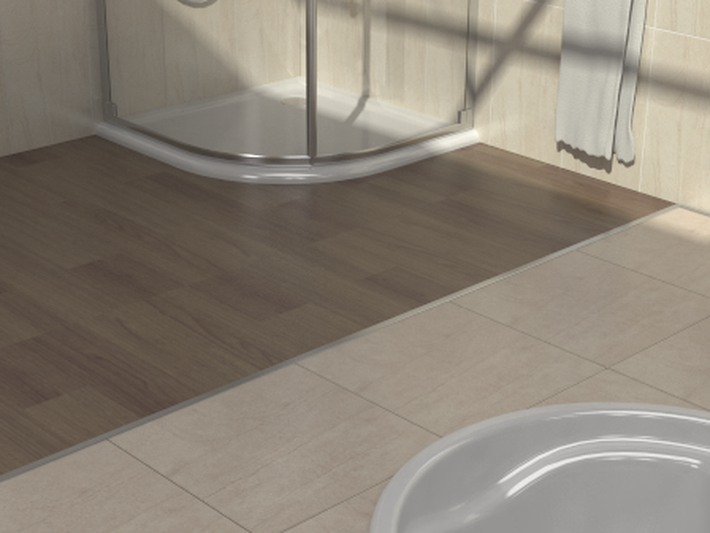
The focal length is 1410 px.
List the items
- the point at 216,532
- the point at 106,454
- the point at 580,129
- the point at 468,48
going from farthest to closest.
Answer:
the point at 468,48 → the point at 580,129 → the point at 106,454 → the point at 216,532

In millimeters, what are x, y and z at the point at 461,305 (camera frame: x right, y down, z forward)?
(264, 96, 3452)

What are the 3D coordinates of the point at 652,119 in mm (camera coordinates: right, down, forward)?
(874, -431, 4113)

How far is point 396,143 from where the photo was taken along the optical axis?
174 inches

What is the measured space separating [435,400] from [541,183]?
145 centimetres

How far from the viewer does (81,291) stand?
351 cm

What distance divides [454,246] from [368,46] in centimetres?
77

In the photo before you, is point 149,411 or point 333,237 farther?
point 333,237

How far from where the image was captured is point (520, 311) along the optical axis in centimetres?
342

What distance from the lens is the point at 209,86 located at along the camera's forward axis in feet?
13.9

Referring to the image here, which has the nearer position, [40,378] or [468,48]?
[40,378]

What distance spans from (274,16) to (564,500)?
1817mm

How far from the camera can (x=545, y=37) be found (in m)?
4.33

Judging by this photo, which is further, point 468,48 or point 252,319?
point 468,48

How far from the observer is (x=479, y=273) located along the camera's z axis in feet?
11.9

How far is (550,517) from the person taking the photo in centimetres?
294

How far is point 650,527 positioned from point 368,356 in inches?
28.7

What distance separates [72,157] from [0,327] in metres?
1.25

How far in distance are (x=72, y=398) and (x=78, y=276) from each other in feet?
2.17

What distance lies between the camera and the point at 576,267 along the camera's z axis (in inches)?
145

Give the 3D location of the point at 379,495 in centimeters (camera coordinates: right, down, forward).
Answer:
(5, 43, 265)

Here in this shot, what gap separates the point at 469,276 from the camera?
362 centimetres

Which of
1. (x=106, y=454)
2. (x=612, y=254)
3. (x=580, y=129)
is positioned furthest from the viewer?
(x=580, y=129)
